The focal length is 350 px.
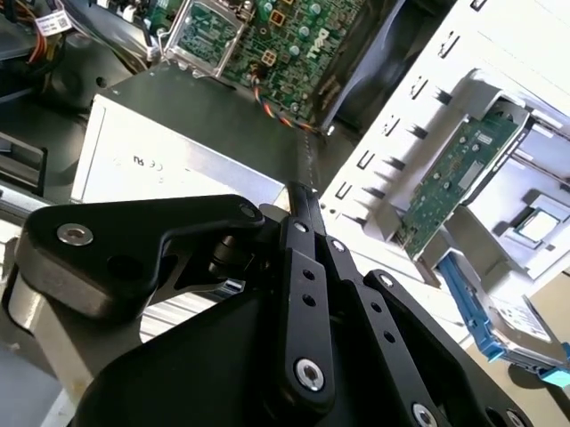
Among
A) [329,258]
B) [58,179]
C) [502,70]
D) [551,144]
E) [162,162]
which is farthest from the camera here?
[551,144]

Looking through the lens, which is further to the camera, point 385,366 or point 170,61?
point 170,61

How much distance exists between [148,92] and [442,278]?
409mm

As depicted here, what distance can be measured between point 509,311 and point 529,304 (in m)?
0.057

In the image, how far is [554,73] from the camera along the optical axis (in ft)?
1.081

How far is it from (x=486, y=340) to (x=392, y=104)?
0.786 ft

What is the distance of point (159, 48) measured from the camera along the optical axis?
0.298 meters

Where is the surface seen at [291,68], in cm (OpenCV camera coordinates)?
(0.7, -13.0, 31.5)

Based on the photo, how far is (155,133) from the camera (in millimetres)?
203

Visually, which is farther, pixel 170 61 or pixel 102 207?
pixel 170 61

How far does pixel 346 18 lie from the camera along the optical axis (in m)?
0.299

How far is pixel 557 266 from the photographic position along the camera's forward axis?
450 millimetres

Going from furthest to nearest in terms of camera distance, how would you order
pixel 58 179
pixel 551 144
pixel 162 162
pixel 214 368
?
pixel 551 144, pixel 58 179, pixel 162 162, pixel 214 368

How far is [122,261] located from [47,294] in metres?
0.014

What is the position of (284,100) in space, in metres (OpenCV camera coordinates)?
(0.000, -0.106, 0.331)

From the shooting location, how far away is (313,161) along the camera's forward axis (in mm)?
280

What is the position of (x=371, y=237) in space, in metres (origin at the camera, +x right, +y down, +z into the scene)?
(0.106, 0.030, 0.424)

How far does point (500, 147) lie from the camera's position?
28.5 cm

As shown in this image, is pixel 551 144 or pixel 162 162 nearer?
pixel 162 162

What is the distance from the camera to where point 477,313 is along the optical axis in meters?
0.323

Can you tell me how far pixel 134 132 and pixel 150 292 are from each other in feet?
0.522

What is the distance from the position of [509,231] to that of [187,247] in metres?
0.422

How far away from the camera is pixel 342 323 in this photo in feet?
0.299
